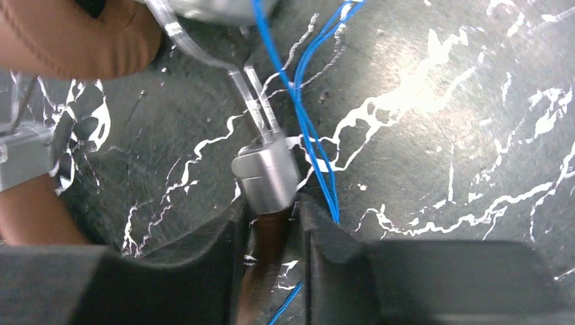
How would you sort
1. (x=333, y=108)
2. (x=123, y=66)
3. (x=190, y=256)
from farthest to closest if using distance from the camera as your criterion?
(x=333, y=108) → (x=123, y=66) → (x=190, y=256)

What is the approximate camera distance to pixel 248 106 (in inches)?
5.71

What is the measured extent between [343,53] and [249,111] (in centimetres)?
5.1

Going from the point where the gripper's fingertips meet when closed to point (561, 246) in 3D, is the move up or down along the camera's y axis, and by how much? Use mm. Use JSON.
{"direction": "down", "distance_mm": 21}

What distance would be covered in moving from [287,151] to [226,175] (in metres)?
0.048

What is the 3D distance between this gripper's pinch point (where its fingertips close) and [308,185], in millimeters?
20

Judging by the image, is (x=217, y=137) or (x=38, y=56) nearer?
(x=38, y=56)

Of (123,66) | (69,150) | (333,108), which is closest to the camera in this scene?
(123,66)

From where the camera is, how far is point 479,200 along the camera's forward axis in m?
0.140

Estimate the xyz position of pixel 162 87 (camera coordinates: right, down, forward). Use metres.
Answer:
(-0.064, -0.040, 0.149)

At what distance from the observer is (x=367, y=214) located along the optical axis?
0.152m

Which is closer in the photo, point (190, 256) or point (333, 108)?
point (190, 256)

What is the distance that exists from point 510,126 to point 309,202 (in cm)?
9.5

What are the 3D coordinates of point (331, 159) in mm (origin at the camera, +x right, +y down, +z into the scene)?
(21, -3, 146)

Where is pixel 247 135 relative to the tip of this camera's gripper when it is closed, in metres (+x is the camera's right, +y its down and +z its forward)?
(-0.013, -0.033, 0.000)

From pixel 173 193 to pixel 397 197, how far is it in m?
0.121

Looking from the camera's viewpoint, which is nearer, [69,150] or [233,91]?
[233,91]

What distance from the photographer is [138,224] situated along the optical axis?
0.177 metres

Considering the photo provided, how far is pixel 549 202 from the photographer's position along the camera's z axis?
135 millimetres

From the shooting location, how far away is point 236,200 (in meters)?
0.132

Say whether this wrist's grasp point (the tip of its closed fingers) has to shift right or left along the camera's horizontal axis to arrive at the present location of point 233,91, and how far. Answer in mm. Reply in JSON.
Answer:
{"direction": "left", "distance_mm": 19}

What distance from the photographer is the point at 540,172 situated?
132mm

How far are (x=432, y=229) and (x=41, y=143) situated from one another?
22.0cm

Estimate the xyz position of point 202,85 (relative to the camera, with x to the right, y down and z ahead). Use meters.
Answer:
(-0.042, -0.040, 0.145)

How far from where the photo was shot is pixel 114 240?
0.603 ft

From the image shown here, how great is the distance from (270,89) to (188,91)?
4.2 centimetres

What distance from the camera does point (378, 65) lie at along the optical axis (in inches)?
5.13
